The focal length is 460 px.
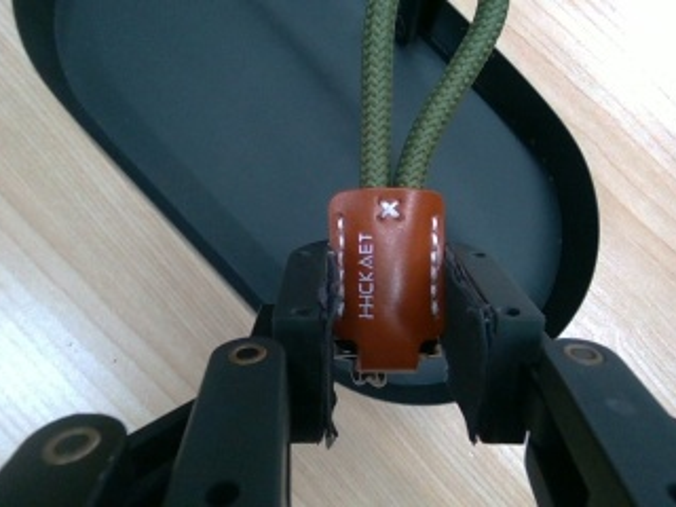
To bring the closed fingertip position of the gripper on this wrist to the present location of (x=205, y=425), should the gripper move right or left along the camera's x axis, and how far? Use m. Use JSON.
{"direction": "left", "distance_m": 0.027}

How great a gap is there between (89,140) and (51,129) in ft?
0.064

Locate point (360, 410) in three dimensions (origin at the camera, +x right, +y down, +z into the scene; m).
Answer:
(0.011, 0.074, 0.216)

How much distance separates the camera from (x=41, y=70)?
0.217m

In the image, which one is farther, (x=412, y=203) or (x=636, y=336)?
(x=636, y=336)

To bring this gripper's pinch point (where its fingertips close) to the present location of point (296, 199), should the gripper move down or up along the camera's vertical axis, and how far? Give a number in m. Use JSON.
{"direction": "up", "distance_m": 0.032}

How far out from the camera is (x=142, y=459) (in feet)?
0.205

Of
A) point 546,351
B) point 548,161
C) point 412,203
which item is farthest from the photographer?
point 548,161

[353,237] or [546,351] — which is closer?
[546,351]

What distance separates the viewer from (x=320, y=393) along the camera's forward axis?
78mm

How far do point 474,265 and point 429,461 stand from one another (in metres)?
0.156

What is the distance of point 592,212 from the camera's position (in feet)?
0.643

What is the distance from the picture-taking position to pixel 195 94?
8.93 inches

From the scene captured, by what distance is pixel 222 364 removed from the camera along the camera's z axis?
0.224 feet

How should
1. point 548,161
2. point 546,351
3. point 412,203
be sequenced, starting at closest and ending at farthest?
1. point 546,351
2. point 412,203
3. point 548,161

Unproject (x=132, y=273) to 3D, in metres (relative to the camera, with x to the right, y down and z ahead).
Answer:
(-0.098, 0.010, 0.221)

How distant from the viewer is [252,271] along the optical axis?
22.1cm

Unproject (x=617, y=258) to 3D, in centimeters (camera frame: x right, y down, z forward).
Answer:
(13.8, 0.3, 22.2)

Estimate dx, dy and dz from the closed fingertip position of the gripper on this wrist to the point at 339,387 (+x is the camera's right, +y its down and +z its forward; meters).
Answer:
(-0.011, 0.057, 0.105)

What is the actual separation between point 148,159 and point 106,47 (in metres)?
0.061

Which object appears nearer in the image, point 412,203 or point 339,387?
point 412,203

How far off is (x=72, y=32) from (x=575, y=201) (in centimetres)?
25.6

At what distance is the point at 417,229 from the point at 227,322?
0.148 m

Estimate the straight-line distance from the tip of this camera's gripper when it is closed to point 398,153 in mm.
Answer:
126

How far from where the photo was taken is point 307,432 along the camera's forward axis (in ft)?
0.261

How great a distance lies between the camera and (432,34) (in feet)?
0.738

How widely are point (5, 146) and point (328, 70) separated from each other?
162 millimetres
